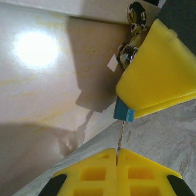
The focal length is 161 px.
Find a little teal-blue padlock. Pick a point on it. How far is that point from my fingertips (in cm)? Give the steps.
Where the fingertips would meet: pixel (116, 158), depth ~ 9.3 cm
Little teal-blue padlock: pixel (124, 114), depth ~ 8.6 cm
Forward = object depth - fingertip depth = 8.6 - 9.3 = -0.7 cm
Right of the fingertips ~ 0.4 cm
Down from the fingertips ~ -2.6 cm
Distance = sqrt(forward**2 + right**2 + down**2) = sqrt((-0.7)**2 + 0.4**2 + (-2.6)**2) = 2.7 cm
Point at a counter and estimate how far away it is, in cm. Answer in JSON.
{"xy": [177, 139], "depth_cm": 33.1}
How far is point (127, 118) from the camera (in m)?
0.086
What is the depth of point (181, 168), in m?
0.287
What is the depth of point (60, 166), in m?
0.183
